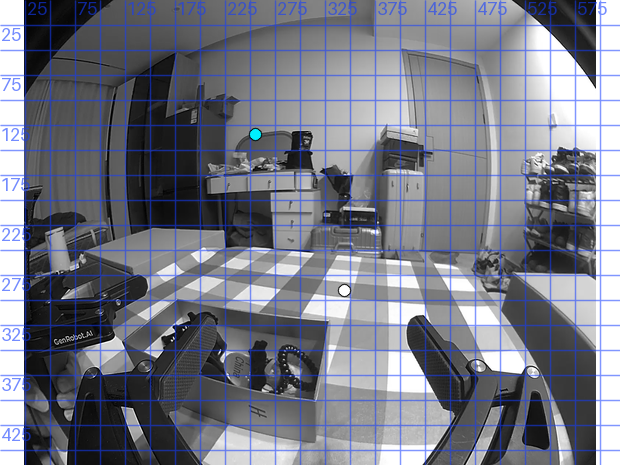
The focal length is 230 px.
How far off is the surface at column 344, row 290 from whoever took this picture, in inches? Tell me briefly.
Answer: Depth: 15.7 inches.
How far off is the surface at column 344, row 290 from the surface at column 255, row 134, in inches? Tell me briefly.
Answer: Estimated: 81.9 inches.
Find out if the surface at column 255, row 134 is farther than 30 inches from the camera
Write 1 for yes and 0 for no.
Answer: 1
